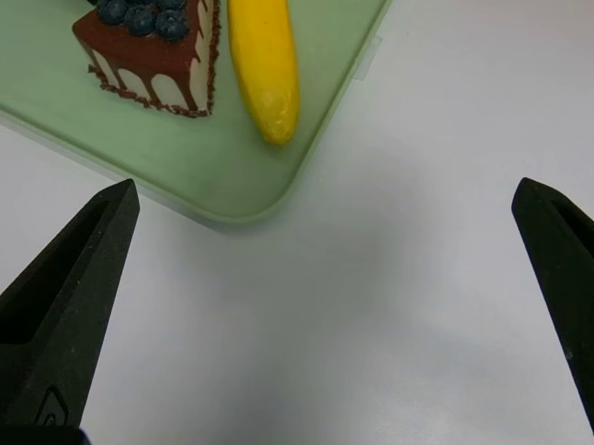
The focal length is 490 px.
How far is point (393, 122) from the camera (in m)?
0.271
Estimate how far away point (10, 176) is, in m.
0.278
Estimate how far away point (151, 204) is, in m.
0.268
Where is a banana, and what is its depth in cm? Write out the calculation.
Position in the image: (259, 21)
Edge pixels: (230, 44), (293, 41)
Apparent size = sqrt((293 - 230)^2 + (44 - 41)^2) = 63 px
True size ≈ 3.2 cm
Depth = focal length * true size / apparent size = 490 * 3.2 / 63 = 24.9 cm
